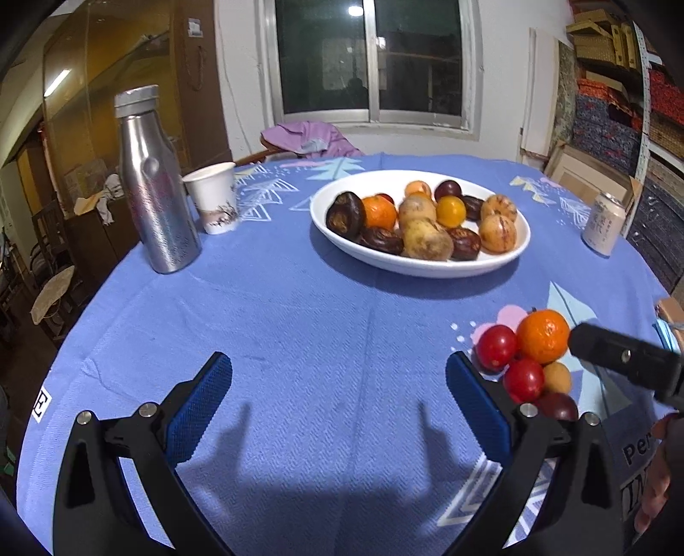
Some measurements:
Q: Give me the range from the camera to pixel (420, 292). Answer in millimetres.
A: 218 millimetres
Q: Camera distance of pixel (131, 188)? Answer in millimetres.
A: 193 millimetres
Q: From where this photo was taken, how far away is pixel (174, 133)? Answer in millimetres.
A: 824 millimetres
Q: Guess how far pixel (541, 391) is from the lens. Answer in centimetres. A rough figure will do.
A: 11 centimetres
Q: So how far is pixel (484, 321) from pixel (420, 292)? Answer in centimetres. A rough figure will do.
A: 6 centimetres
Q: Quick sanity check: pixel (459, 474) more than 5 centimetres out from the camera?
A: yep
